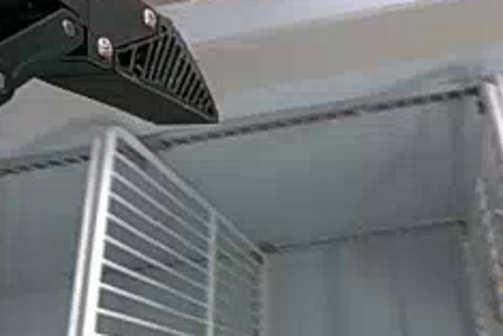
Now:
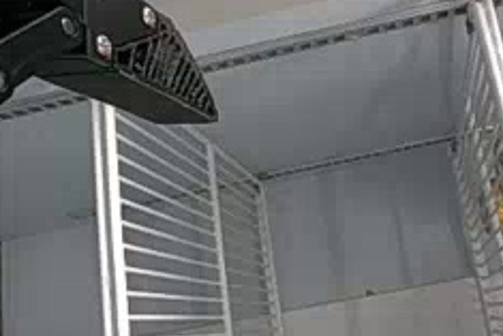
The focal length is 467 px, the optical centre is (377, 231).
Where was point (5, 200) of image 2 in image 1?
[2, 256]
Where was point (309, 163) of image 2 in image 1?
[314, 238]
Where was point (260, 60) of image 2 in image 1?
[266, 130]
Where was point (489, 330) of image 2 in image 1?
out of view
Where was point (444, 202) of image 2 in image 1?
[452, 286]
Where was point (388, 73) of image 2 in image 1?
[397, 151]
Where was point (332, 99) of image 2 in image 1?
[340, 174]
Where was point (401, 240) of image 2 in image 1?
[405, 324]
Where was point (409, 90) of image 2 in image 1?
[419, 169]
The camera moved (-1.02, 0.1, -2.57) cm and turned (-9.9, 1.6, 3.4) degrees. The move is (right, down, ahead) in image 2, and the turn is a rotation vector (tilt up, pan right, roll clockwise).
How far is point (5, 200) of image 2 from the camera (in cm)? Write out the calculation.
In image 1: (2, 256)
Lens distortion: too large to triangulate
Depth by eye ~ 58.6 cm
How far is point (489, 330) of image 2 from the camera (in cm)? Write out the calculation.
In image 1: out of view, so can't triangulate
Depth by eye ~ 60.2 cm
